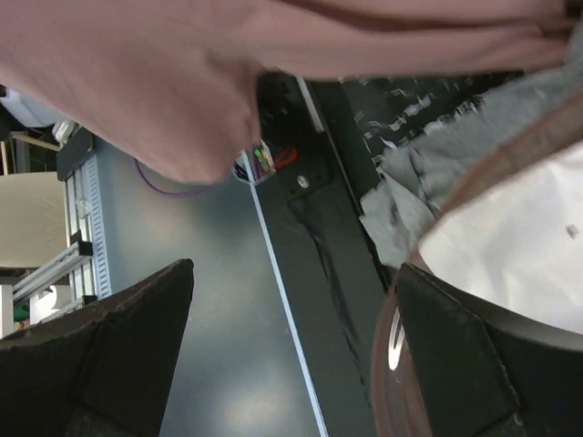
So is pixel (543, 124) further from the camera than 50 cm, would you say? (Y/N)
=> N
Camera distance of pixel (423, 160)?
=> 36.8 cm.
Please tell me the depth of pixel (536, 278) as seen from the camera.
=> It's roughly 22.4 cm from the lens.
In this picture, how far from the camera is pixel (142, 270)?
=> Its depth is about 59.2 cm.
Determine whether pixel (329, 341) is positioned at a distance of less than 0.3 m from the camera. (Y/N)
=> N
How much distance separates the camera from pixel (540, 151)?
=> Roughly 23.9 cm from the viewpoint.
